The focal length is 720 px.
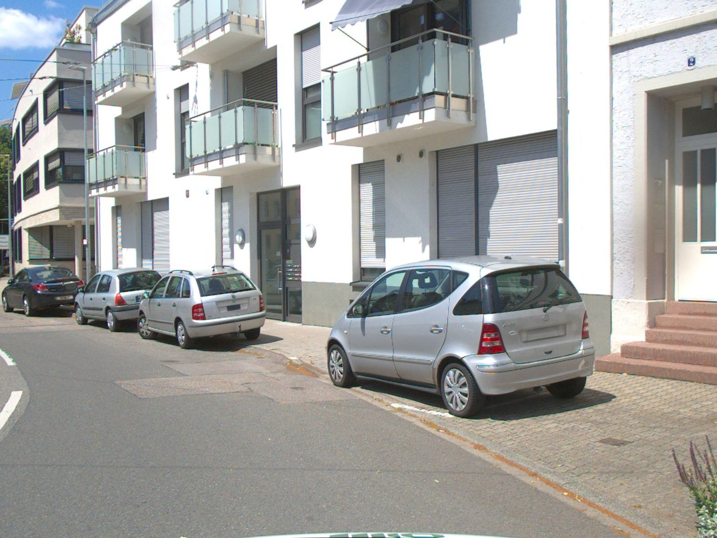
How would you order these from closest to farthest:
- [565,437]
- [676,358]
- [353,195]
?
1. [565,437]
2. [676,358]
3. [353,195]

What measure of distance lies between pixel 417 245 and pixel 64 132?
80.7ft

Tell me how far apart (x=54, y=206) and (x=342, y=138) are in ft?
79.5

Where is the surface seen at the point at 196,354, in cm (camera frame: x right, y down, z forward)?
(-294, 148, 1313)

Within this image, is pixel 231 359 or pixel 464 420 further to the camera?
pixel 231 359

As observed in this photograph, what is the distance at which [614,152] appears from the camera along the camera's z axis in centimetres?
1030

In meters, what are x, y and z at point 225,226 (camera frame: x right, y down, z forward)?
(-3.71, -1.13, 20.13)

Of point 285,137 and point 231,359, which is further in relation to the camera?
point 285,137

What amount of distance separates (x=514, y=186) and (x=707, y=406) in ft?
17.3

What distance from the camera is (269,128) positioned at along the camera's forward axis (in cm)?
1696

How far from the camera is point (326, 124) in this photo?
15764mm

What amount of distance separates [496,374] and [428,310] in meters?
1.10

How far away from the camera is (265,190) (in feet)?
59.5

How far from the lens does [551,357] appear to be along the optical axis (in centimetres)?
744

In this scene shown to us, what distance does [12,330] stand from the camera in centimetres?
1794

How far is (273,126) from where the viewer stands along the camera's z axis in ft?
56.1

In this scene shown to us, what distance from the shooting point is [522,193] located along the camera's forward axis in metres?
11.8

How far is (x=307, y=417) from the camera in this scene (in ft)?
24.7

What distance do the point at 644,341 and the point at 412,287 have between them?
352 cm

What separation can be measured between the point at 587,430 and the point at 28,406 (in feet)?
19.6

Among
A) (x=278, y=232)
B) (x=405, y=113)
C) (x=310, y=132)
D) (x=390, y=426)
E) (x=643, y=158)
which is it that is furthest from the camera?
(x=278, y=232)

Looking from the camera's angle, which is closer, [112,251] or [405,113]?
[405,113]

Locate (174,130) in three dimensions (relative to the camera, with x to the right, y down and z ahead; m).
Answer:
(-5.67, -4.05, 22.20)
